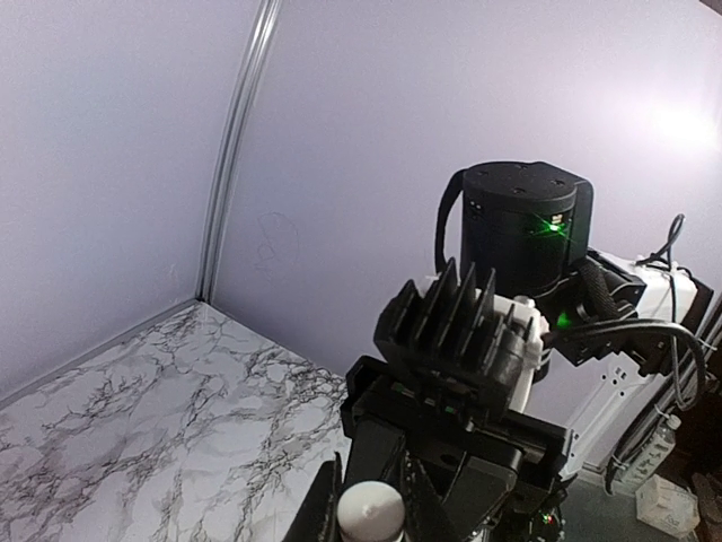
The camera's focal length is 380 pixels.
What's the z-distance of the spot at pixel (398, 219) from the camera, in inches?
26.4 inches
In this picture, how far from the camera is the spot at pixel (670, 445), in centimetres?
58.4 centimetres
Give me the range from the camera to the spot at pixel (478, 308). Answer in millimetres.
82 millimetres
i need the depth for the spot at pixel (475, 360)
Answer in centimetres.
7.9 centimetres
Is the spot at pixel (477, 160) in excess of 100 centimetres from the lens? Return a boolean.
false
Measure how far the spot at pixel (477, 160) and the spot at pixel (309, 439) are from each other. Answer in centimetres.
53.1 centimetres
